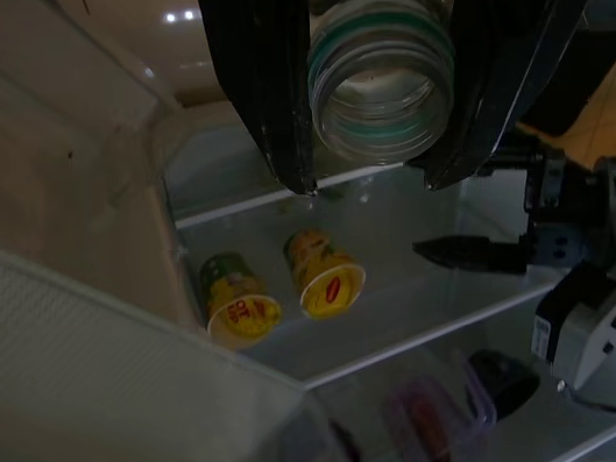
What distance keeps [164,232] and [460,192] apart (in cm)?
54.4

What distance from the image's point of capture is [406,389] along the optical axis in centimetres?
55.7

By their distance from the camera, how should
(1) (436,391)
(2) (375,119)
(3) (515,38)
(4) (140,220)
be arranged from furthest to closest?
(1) (436,391), (4) (140,220), (2) (375,119), (3) (515,38)

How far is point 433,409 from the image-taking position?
53.7cm

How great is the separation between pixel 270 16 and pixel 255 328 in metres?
0.559

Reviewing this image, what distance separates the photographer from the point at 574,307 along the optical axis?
198 mm

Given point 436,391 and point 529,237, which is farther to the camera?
point 436,391

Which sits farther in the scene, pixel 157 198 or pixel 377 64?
pixel 157 198

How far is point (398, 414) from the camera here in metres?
0.542

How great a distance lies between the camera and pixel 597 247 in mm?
228

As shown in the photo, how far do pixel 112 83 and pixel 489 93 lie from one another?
0.452 metres

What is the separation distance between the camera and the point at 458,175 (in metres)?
0.094

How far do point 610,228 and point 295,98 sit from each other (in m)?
0.210

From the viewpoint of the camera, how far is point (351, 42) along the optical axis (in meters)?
0.081

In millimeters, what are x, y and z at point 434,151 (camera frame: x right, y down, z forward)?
(27, -17, 97)

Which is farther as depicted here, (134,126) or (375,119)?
(134,126)

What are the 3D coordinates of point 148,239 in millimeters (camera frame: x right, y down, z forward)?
(-120, 6, 356)

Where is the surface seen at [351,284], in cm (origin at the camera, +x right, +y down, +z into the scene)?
(6.0, 7.4, 63.3)

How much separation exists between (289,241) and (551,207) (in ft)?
1.416

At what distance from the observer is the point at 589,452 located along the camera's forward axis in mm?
455

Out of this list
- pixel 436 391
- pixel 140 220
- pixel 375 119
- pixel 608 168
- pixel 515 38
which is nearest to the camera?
pixel 515 38

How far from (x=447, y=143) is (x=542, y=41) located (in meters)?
0.027

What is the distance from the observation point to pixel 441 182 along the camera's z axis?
0.098m
